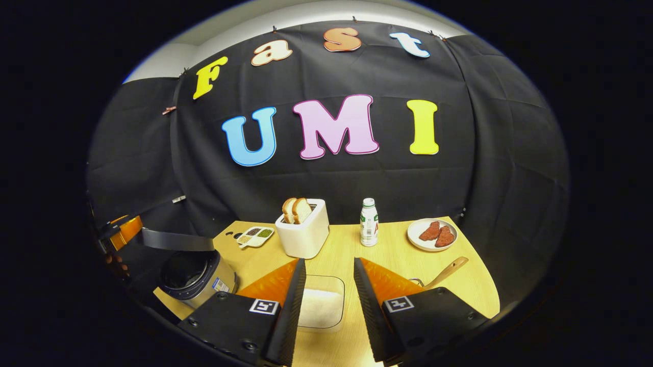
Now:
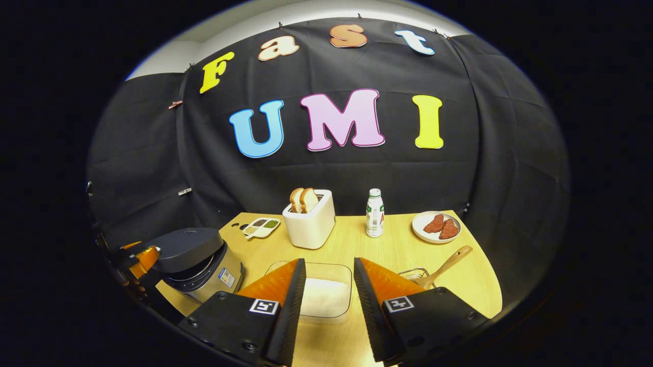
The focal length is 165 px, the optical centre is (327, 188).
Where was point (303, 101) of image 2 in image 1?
[295, 107]
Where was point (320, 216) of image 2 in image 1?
[313, 226]
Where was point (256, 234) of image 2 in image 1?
[250, 243]
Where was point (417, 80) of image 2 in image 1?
[411, 84]
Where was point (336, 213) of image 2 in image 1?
[330, 222]
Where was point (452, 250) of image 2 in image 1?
[448, 259]
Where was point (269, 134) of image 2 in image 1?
[261, 142]
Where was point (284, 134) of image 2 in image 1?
[277, 142]
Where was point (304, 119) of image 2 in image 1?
[297, 126]
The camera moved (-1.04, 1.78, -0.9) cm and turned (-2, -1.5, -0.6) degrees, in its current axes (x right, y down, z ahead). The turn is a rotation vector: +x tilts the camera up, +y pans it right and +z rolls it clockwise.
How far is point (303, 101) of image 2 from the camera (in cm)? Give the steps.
Match in image 1: (295, 107)
Lens distortion: too large to triangulate
Estimated depth ≈ 66.7 cm
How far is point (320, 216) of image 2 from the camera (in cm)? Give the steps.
Match in image 1: (313, 226)
Lens distortion: too large to triangulate
Estimated depth ≈ 53.1 cm
